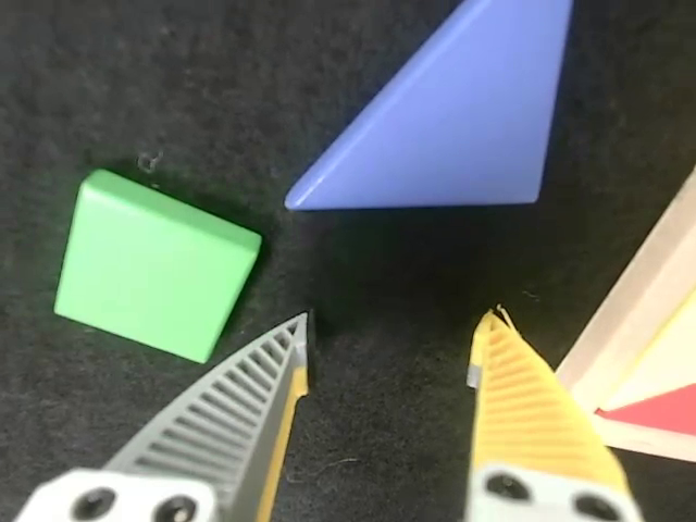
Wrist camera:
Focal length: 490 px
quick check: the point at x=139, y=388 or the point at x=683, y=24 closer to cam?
The point at x=683, y=24.
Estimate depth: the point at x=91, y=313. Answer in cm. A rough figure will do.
11 centimetres.
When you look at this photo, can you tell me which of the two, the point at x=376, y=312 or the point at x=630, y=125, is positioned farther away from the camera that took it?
The point at x=376, y=312.
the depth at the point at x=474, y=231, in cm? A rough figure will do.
11 centimetres.
